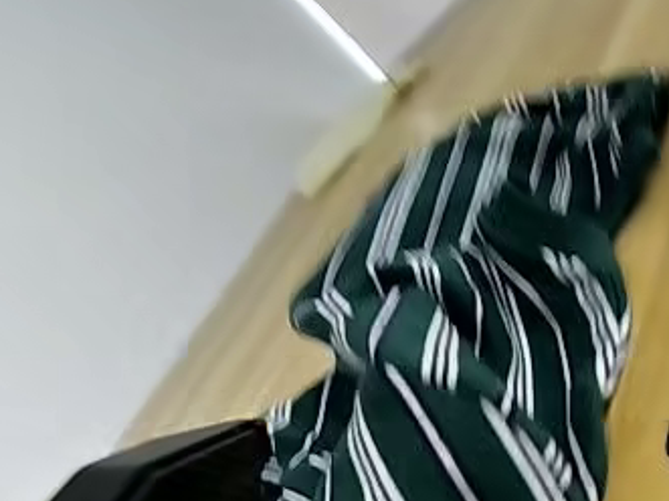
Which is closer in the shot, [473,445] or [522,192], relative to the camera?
[473,445]

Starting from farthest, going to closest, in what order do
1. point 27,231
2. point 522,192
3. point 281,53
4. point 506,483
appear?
point 281,53 → point 27,231 → point 522,192 → point 506,483

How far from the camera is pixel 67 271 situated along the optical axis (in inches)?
30.31

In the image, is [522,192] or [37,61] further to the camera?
[37,61]

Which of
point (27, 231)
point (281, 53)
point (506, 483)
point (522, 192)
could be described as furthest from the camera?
point (281, 53)

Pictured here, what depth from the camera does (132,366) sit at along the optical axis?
2.518 feet

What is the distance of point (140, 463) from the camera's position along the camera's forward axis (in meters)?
0.07

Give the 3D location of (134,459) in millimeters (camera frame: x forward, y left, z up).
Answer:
(74, 23, -25)

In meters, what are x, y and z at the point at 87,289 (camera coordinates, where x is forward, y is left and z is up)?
(0.773, 0.276, -0.051)

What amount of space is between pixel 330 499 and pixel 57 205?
0.71m

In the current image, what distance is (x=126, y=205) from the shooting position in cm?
83.1

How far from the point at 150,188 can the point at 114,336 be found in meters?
0.20

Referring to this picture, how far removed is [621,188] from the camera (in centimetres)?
25.1

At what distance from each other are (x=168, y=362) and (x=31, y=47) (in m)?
0.40

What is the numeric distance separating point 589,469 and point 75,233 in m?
0.73

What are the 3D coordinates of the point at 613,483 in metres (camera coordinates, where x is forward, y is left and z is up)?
(0.160, -0.081, -0.067)

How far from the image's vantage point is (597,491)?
0.511 ft

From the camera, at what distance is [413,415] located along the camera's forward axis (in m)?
0.16

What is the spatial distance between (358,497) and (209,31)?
0.91 metres

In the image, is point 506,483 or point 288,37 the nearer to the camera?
point 506,483

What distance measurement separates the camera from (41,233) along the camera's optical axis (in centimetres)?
77.2

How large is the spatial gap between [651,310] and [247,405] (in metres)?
0.36

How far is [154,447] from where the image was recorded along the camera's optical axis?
3.10 inches
